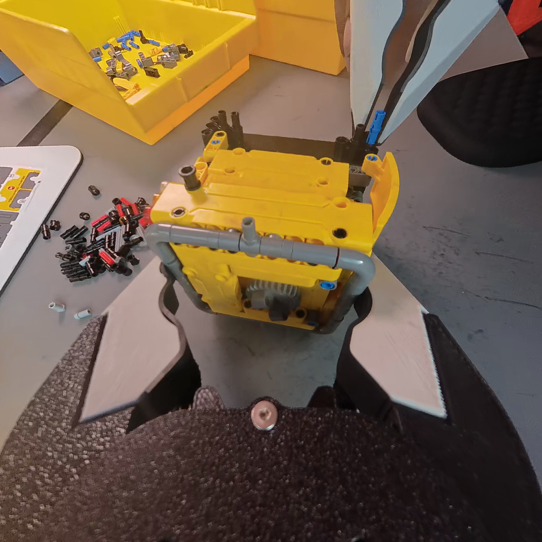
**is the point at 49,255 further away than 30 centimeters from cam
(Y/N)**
N

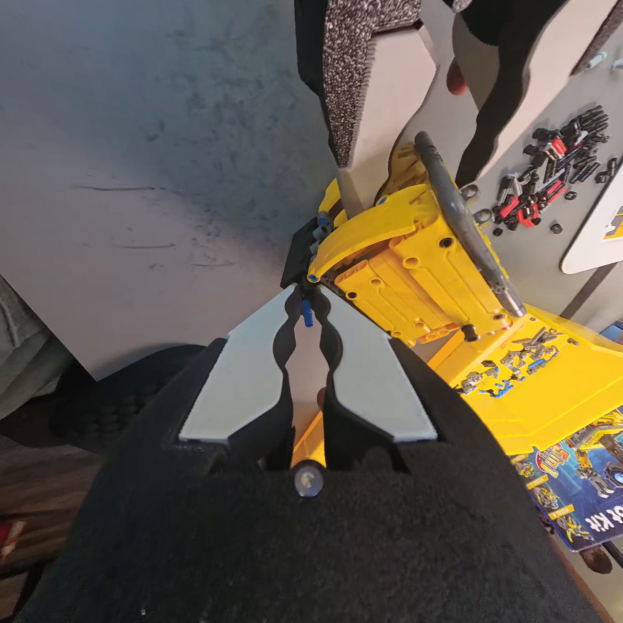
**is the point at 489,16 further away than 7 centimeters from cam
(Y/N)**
Y

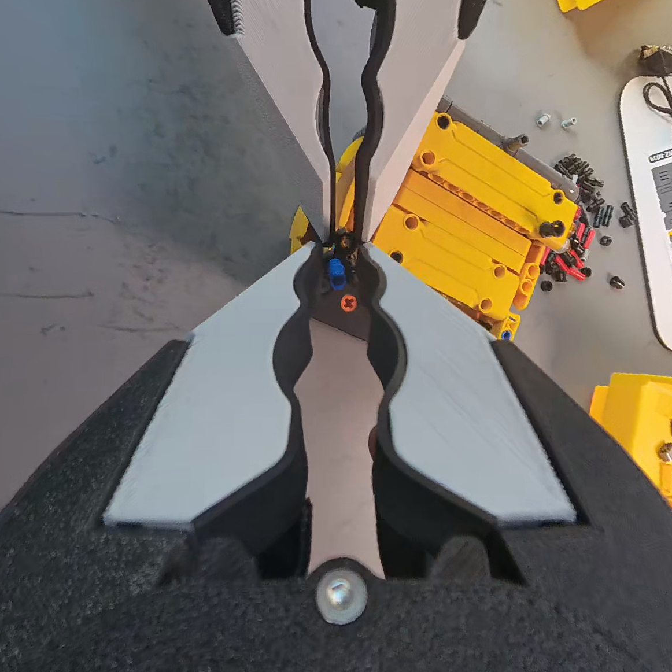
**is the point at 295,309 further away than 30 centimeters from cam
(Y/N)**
N

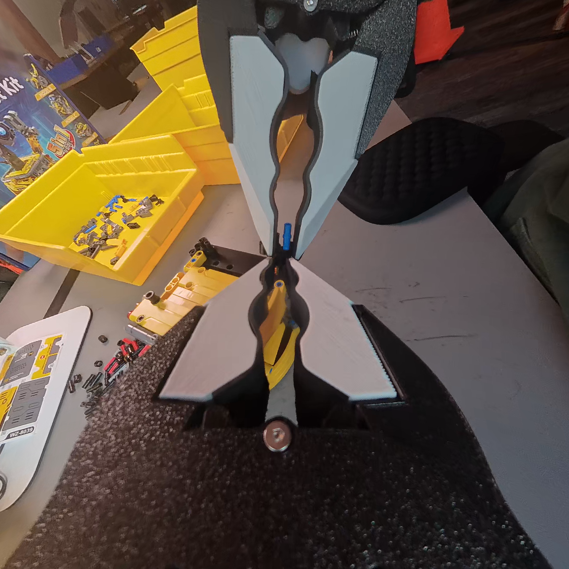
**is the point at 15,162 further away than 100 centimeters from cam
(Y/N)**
N

